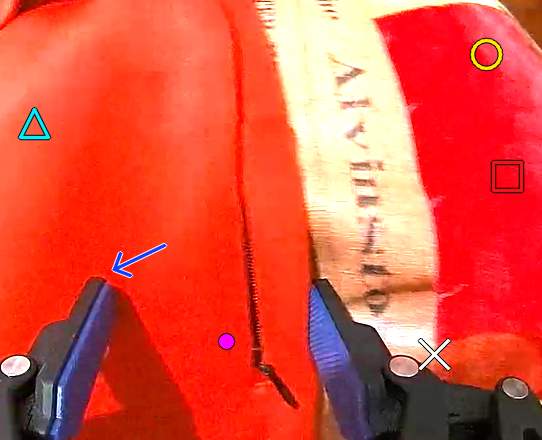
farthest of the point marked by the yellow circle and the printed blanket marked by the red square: point marked by the yellow circle
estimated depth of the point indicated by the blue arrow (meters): 0.10
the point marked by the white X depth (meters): 0.10
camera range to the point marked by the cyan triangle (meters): 0.11
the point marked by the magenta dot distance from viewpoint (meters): 0.10
